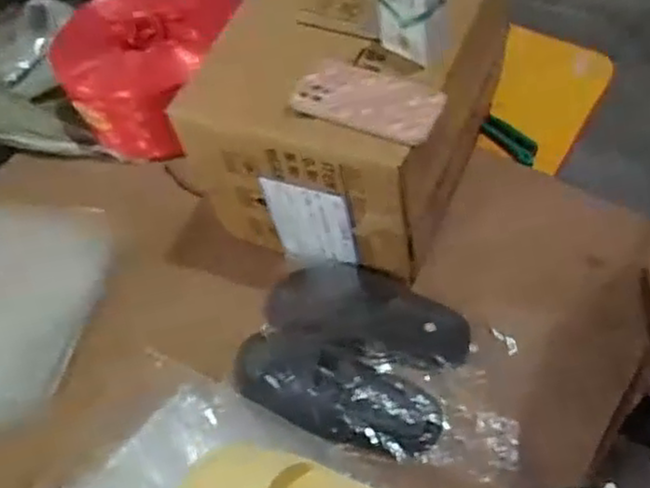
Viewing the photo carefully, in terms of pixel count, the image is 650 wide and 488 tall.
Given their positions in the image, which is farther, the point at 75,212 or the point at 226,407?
the point at 75,212

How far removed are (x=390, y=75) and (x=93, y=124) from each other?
1.586ft

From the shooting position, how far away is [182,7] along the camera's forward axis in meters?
1.120

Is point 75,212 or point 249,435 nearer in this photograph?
point 249,435

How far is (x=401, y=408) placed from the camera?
0.772 m

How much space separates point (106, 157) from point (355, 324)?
1.685 ft

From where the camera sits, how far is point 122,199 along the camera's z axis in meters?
1.121

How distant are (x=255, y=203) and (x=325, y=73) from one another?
7.32 inches

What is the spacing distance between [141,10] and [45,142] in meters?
0.257

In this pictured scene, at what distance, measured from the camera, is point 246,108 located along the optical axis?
78.3 cm

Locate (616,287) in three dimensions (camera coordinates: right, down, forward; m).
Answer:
(0.383, 0.057, 0.873)

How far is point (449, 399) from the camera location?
772 mm

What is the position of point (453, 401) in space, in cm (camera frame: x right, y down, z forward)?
(14.8, 18.0, 76.9)

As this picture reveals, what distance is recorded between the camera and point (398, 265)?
864mm

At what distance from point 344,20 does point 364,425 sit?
18.88 inches

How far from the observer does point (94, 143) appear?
3.602ft

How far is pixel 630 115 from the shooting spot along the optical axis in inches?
68.80

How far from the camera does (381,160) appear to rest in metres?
0.740

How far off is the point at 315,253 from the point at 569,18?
127.9cm

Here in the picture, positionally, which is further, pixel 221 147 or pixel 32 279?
pixel 32 279

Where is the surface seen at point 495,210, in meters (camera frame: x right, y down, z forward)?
(0.250, -0.046, 1.006)
